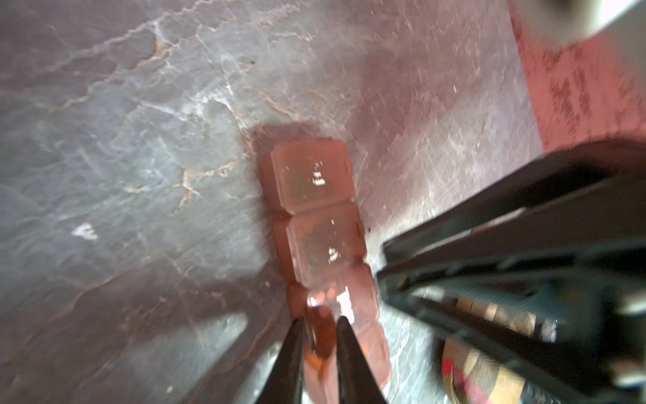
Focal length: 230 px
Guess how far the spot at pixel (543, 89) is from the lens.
16.7 inches
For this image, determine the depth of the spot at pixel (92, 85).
3.1 inches
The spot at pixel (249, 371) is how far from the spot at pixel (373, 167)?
4.9 inches
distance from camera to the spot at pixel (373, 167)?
6.1 inches
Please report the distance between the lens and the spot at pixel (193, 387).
3.4 inches
